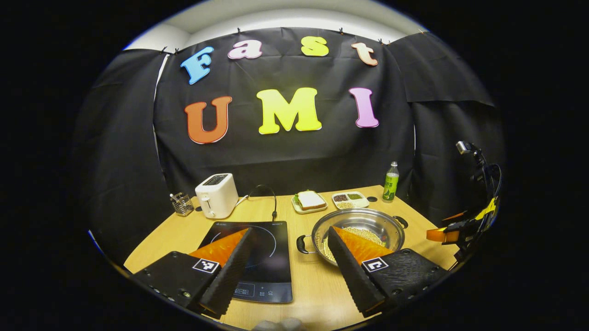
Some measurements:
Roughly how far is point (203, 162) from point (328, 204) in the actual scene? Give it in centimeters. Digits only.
71.8
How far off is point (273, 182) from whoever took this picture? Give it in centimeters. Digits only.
80.3
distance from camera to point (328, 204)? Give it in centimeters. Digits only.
60.6
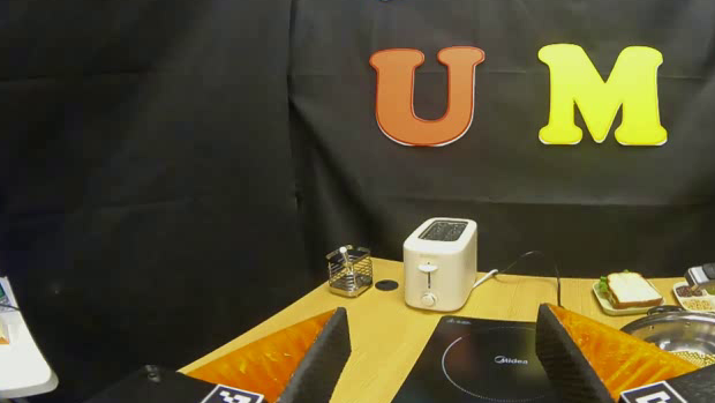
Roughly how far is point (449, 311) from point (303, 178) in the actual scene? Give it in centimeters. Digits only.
60.5
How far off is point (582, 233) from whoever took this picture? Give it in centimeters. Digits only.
78.8
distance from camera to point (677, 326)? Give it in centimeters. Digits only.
36.6
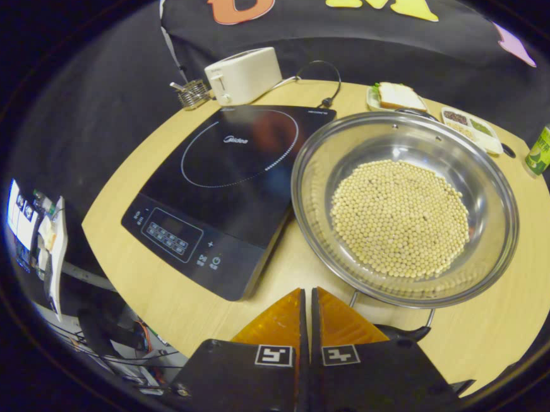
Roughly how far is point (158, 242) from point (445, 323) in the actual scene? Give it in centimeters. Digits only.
36.3
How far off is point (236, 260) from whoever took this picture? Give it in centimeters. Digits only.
19.1
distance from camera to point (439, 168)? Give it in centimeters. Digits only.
23.5
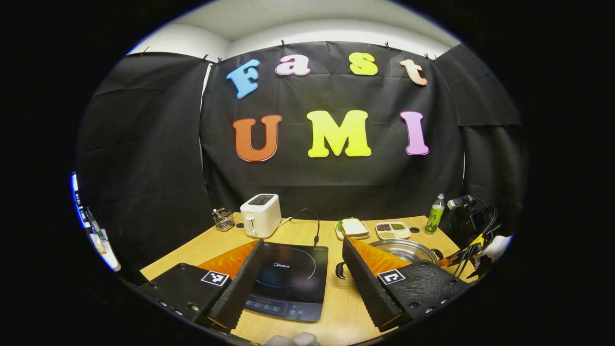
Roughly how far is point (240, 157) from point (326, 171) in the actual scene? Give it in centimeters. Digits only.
50.4
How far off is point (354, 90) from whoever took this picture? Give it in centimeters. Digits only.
72.5
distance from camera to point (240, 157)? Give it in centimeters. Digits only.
84.0
